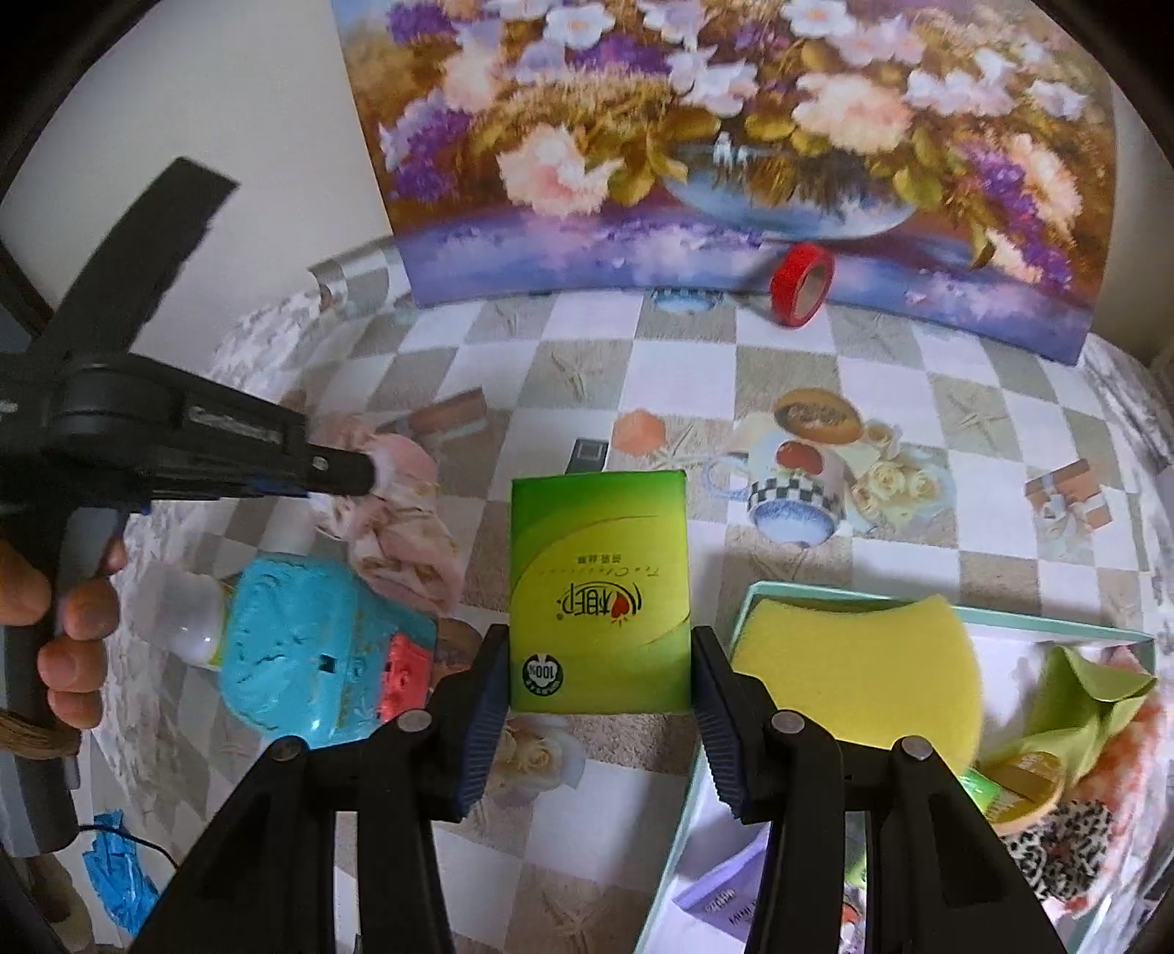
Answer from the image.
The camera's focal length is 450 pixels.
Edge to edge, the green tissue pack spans 4.5 cm.
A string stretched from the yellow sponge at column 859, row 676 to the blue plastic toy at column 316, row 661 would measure 19.7 cm.
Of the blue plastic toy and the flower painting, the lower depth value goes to the blue plastic toy.
